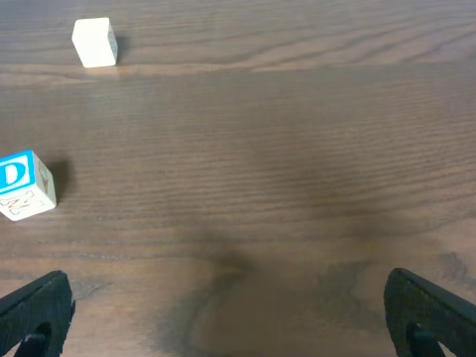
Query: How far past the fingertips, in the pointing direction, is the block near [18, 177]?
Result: 105 mm
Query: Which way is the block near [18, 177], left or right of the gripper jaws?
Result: left
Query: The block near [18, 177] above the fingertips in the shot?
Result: yes
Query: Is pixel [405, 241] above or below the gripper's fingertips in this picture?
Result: above
